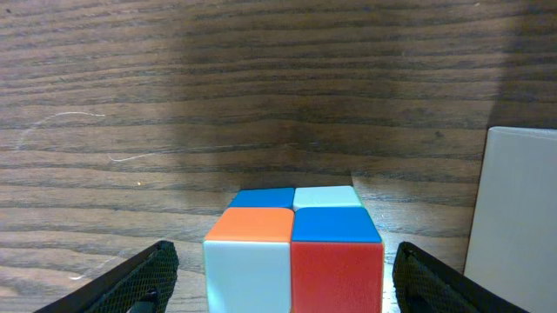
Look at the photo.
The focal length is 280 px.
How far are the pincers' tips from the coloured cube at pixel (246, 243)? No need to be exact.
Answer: 2 centimeters
